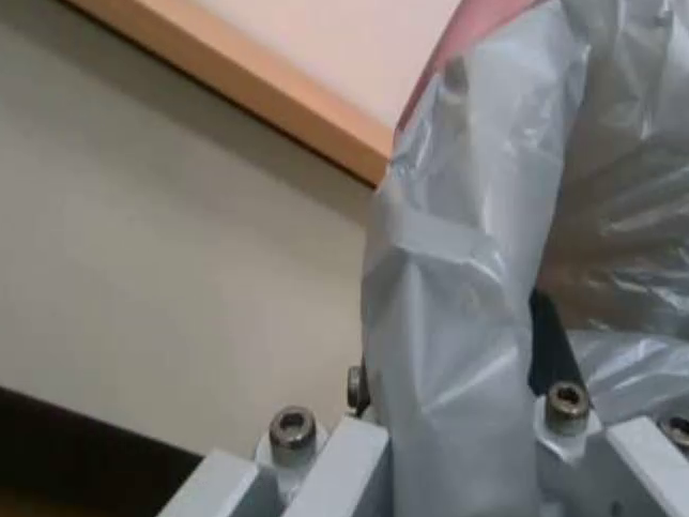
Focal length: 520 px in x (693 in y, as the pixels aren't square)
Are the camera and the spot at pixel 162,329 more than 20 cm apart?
Yes.

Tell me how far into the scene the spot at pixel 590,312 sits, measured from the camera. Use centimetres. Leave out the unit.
16.1

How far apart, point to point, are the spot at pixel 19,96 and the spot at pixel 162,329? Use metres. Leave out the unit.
0.097

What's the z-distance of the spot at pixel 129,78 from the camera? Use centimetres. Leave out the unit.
24.0

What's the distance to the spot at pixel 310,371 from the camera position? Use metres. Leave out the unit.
0.290

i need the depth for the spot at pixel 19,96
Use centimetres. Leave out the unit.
24.0

